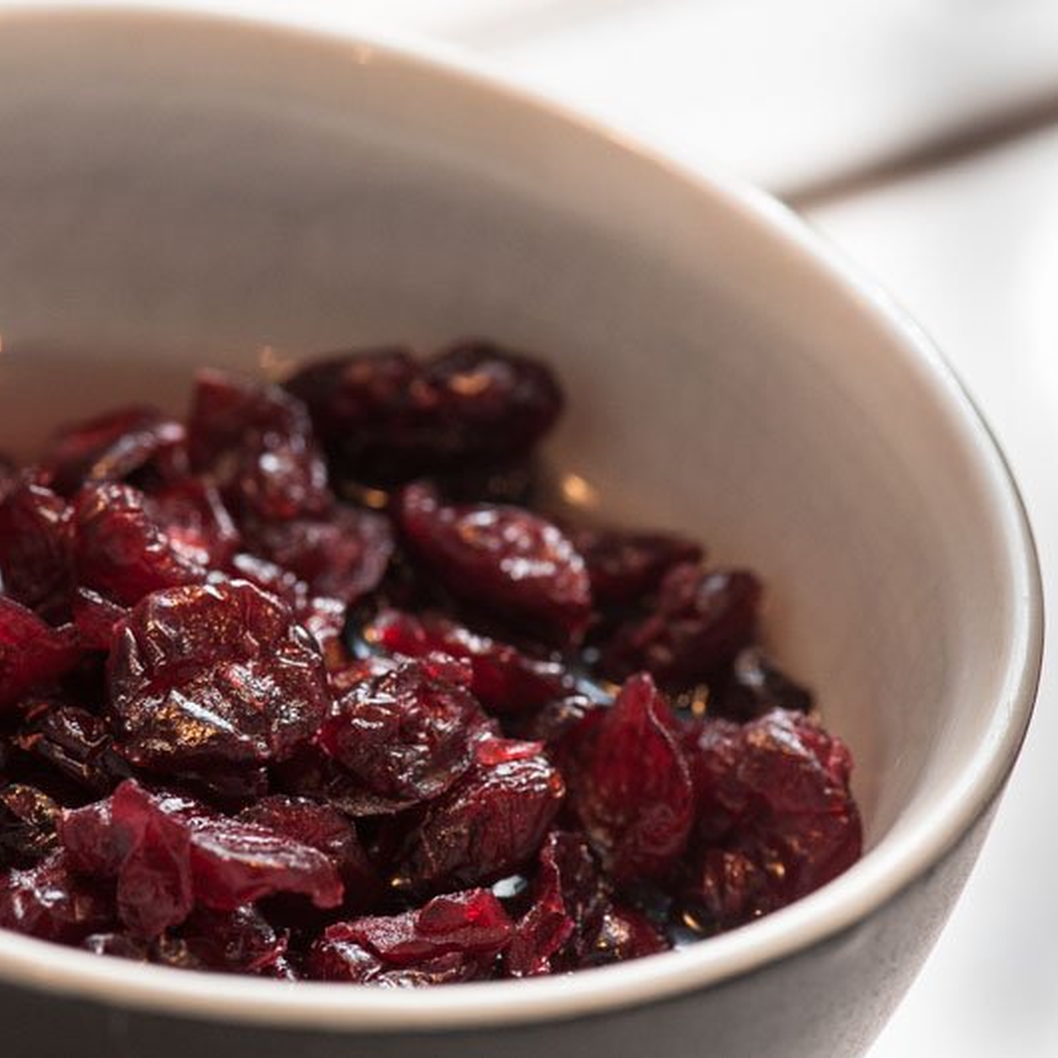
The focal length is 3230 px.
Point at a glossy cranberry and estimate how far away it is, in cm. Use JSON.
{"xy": [428, 410], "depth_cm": 22.0}
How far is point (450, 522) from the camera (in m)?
0.211
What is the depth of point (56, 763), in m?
0.182
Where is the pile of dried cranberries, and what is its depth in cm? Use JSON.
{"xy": [242, 683], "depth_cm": 18.0}
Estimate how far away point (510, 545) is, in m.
0.209
